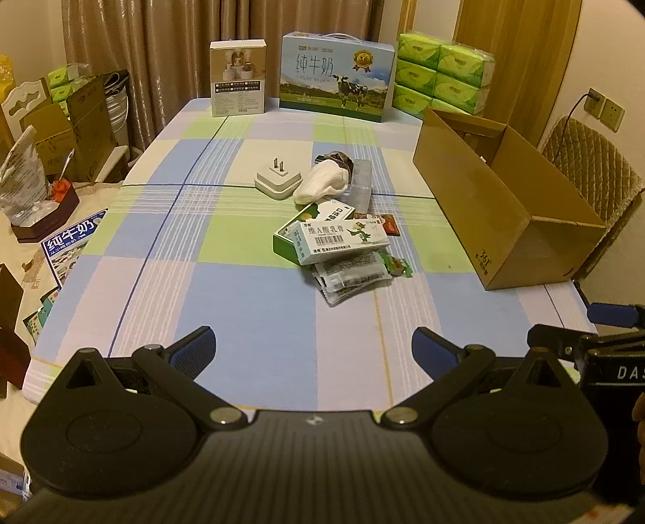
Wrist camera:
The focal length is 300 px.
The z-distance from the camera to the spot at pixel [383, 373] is 11 inches.
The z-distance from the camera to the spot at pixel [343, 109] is 28 inches.
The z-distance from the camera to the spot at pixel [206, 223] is 16 inches.
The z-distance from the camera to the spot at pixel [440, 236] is 17 inches.
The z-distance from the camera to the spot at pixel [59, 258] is 20 inches.
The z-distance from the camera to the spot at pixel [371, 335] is 12 inches.
